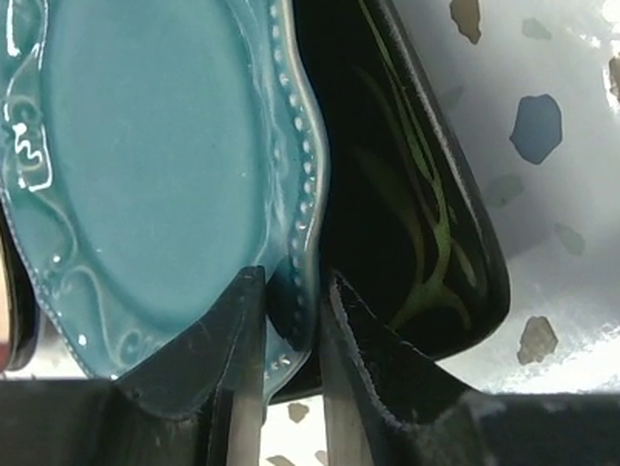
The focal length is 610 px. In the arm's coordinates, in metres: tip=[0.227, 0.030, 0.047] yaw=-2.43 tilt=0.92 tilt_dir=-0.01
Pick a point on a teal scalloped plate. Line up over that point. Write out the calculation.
Teal scalloped plate: at (158, 147)
Where the gripper would land: (336, 261)
Error right in the image ≈ -0.070 m
Error up in the image ≈ 0.020 m
Image right, in the arm's axes = (cos(yaw), sin(yaw)) = (cos(-2.43), sin(-2.43)) = (-0.757, -0.653)
Image up, in the arm's axes = (-sin(yaw), cos(yaw)) = (0.653, -0.757)
Move = error right · image right + error up · image up = -0.070 · (-0.757, -0.653) + 0.020 · (0.653, -0.757) = (0.066, 0.031) m
Goal = tip + move = (0.227, 0.030) + (0.066, 0.031) = (0.293, 0.061) m
Distance to move = √(0.066² + 0.031²) = 0.073 m
Lined up before moving (within 0.02 m)? 0.073 ≥ 0.02, so no
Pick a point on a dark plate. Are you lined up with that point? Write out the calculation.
Dark plate: at (407, 236)
Where the gripper would land: (336, 261)
Error right in the image ≈ 0.018 m
Error up in the image ≈ 0.010 m
Image right, in the arm's axes = (cos(yaw), sin(yaw)) = (cos(-2.43), sin(-2.43)) = (-0.757, -0.653)
Image up, in the arm's axes = (-sin(yaw), cos(yaw)) = (0.653, -0.757)
Move = error right · image right + error up · image up = 0.018 · (-0.757, -0.653) + 0.010 · (0.653, -0.757) = (-0.007, -0.019) m
Goal = tip + move = (0.227, 0.030) + (-0.007, -0.019) = (0.220, 0.011) m
Distance to move = √((-0.007)² + (-0.019)²) = 0.02025 m
Lined up (within 0.02 m)? 0.02025 ≥ 0.02, so no
